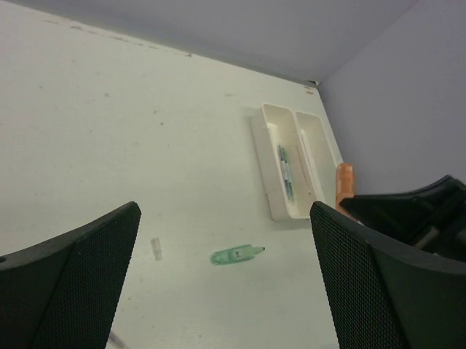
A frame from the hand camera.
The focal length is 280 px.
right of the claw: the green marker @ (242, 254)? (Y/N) Y.
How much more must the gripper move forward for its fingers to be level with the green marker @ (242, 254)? 0.155 m.
